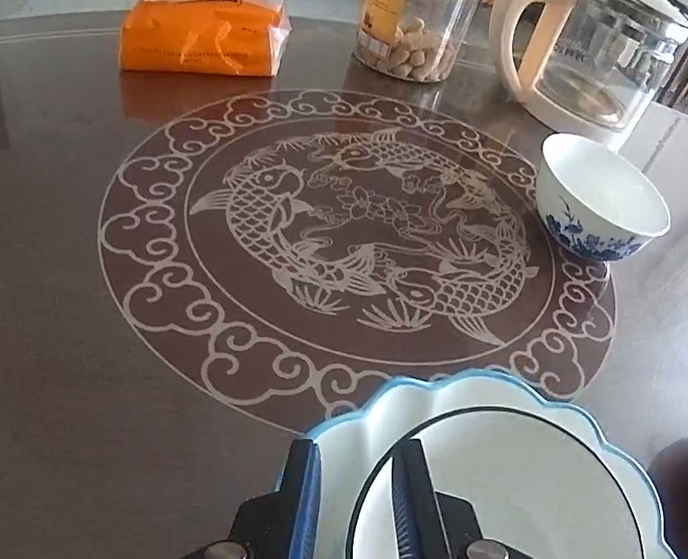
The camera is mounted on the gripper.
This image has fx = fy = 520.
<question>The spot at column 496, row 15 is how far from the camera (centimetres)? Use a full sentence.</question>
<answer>The depth at the spot at column 496, row 15 is 44.2 cm.</answer>
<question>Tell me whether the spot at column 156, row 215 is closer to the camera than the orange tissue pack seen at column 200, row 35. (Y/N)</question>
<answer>Y</answer>
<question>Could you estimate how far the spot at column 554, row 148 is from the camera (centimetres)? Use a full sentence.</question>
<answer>The distance between the lens and the spot at column 554, row 148 is 36.4 cm.</answer>
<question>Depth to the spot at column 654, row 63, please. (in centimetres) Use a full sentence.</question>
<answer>Seen from the camera, the spot at column 654, row 63 lies at a depth of 43.2 cm.</answer>
